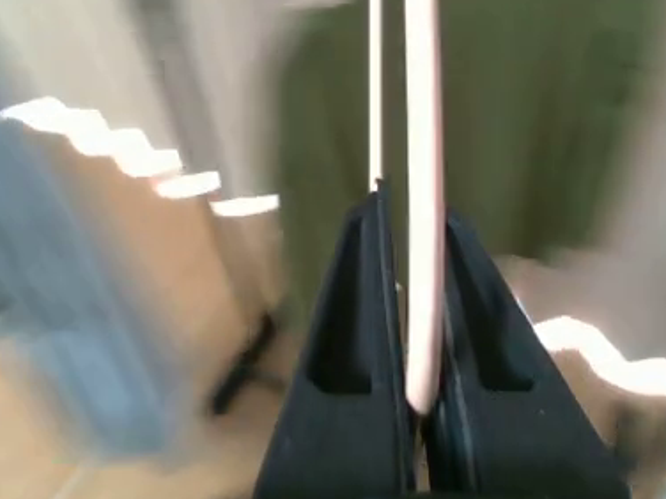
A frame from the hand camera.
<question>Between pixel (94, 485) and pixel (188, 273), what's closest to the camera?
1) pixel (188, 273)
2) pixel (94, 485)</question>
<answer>2</answer>
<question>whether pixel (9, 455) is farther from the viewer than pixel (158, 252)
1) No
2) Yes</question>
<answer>1</answer>
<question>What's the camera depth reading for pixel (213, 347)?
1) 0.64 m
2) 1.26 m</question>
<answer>2</answer>
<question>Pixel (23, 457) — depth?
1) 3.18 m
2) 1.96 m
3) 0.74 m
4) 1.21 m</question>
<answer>4</answer>
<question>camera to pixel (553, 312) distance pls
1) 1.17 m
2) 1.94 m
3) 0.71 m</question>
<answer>1</answer>
